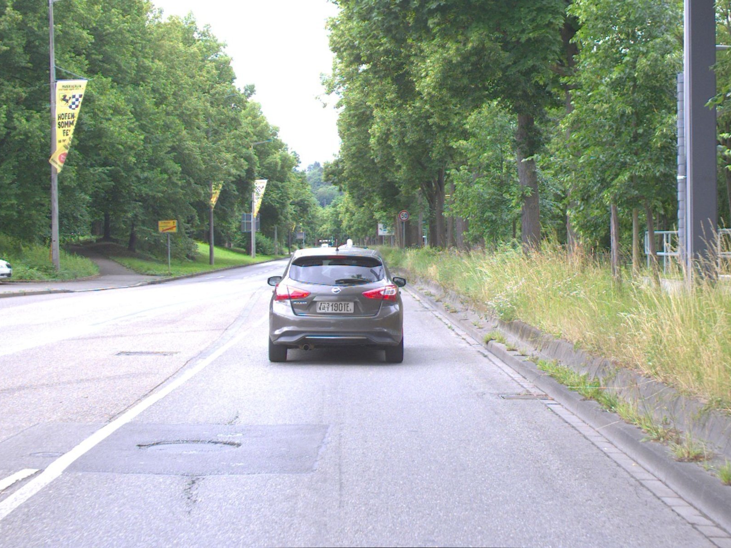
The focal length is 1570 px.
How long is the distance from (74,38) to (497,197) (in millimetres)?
23969

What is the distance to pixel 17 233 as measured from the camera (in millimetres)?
69530

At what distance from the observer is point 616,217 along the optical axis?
26855 mm

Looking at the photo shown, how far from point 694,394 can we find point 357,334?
7679mm

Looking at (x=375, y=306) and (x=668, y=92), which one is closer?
(x=375, y=306)

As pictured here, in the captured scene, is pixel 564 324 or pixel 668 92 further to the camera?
pixel 668 92

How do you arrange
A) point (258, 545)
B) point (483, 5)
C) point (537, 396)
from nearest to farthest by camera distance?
point (258, 545) → point (537, 396) → point (483, 5)

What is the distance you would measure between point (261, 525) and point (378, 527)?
65 centimetres

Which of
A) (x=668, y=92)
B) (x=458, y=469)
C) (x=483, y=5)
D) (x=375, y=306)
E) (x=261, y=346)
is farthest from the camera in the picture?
(x=483, y=5)

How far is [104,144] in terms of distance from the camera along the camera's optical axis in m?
65.5

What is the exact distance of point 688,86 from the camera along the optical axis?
25366mm

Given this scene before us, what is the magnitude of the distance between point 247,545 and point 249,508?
119cm

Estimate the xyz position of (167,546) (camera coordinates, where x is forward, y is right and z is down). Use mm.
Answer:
(8014, -1012, 1386)

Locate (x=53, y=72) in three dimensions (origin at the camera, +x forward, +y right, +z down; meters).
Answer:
(65.90, -13.09, -8.40)

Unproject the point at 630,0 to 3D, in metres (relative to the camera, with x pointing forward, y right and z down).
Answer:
(25.82, 4.38, -4.50)

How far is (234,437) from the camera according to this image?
1246 centimetres

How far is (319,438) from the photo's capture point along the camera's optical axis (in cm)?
1246

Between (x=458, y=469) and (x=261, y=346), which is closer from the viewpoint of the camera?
(x=458, y=469)

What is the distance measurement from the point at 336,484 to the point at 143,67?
227ft

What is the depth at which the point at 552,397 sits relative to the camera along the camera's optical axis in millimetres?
16061

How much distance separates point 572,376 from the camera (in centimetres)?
1618

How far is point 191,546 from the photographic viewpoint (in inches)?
313

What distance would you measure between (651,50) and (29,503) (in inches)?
709
